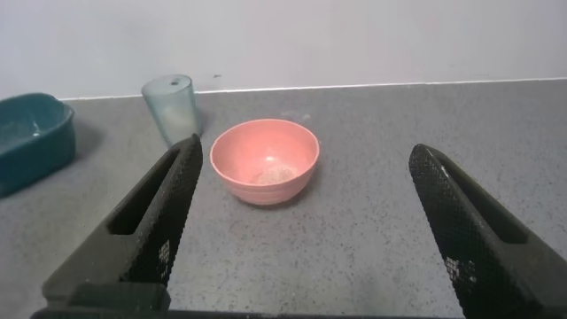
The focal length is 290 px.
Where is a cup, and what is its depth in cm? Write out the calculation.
Location: (171, 105)
Edges: (153, 116), (194, 100)
Apparent size = √((194 − 153)² + (116 − 100)²) = 44 px
Physical size ≈ 7.4 cm
Depth = focal length × physical size ÷ apparent size = 290 × 7.4 ÷ 44 = 48.8 cm
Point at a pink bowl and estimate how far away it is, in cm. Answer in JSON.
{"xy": [264, 161], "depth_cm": 46.2}
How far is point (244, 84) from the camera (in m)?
0.69
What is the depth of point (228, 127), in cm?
57.7
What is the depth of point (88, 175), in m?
0.48
